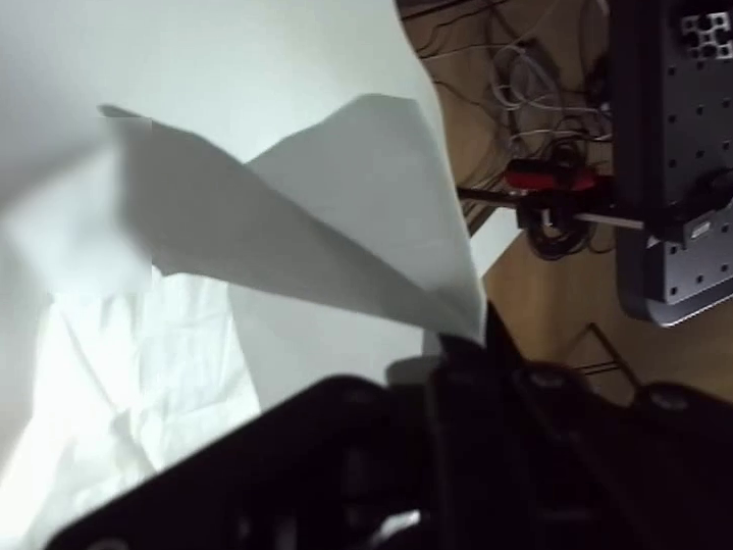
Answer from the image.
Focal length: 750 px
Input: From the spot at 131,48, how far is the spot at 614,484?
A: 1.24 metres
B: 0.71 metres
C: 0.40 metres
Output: C
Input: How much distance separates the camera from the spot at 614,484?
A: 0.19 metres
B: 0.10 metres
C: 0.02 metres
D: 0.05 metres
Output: B
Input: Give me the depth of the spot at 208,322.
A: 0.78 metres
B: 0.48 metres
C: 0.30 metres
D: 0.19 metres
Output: B
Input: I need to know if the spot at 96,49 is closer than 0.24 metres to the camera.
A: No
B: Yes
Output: A
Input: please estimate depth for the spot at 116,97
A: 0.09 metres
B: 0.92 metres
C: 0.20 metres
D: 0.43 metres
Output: D
